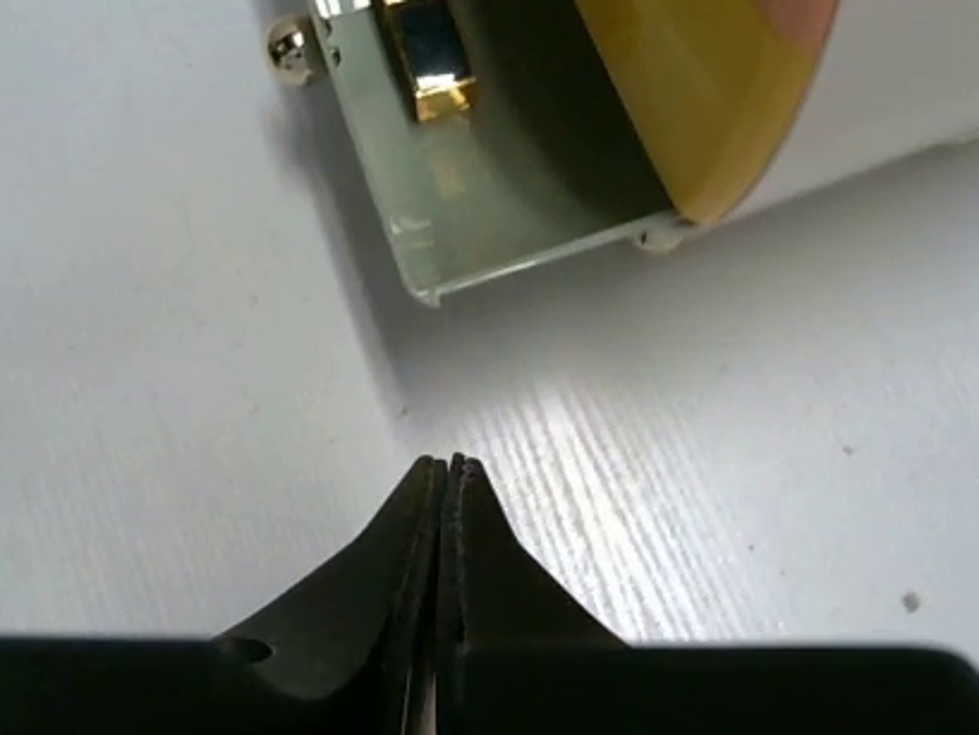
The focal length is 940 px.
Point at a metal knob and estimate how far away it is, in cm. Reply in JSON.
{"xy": [293, 51], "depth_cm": 30.1}
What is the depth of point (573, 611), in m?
0.089
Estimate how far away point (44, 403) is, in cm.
33.6
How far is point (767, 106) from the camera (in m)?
0.191
